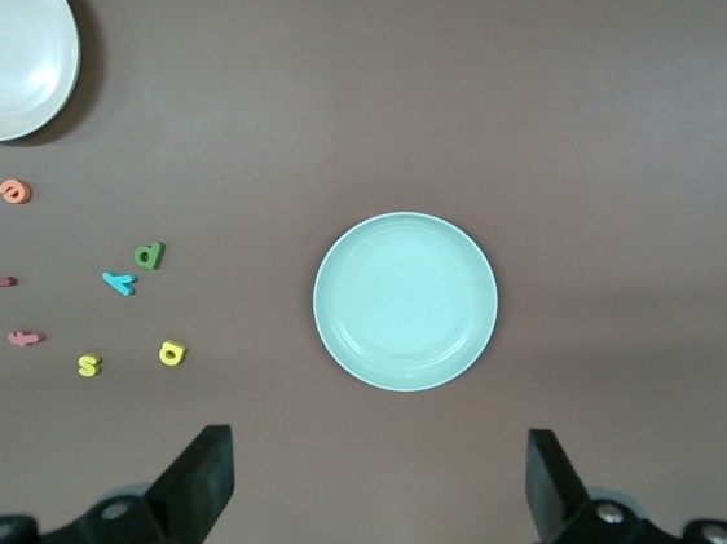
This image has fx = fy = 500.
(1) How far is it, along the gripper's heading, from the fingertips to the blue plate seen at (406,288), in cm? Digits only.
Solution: 39.4
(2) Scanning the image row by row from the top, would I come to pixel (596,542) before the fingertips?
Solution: No
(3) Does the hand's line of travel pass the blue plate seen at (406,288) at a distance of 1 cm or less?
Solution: No
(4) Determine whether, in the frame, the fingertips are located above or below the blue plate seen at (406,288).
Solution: Below
